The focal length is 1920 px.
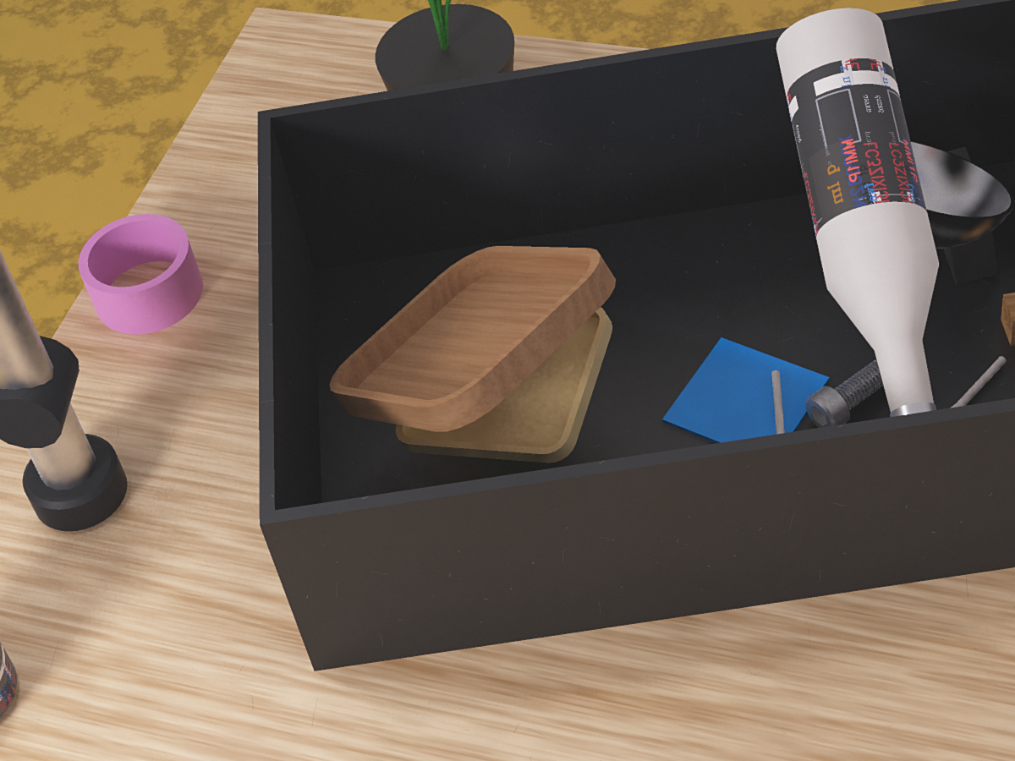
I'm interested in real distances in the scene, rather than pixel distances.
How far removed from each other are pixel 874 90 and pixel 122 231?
0.64m

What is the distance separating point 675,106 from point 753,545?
0.39 m

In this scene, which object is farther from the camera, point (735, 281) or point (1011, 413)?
point (735, 281)

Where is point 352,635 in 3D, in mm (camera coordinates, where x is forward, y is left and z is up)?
(1301, 105, -173)

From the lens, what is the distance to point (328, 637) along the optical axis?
1.30 meters

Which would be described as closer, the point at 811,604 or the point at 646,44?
the point at 811,604

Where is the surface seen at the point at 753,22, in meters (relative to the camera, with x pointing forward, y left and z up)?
(2.715, -0.348, 0.507)

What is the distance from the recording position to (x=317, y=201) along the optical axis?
1.53 metres

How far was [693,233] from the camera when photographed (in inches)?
61.35

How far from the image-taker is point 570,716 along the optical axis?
50.38 inches

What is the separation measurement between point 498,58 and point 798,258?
295 millimetres

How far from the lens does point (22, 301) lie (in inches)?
51.37

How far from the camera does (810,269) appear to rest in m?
1.52

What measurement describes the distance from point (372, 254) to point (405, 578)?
399 mm

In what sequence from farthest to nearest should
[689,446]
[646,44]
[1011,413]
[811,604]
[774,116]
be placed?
[646,44]
[774,116]
[689,446]
[811,604]
[1011,413]

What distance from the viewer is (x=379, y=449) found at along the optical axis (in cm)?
145.0

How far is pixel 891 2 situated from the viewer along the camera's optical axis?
270.4 centimetres
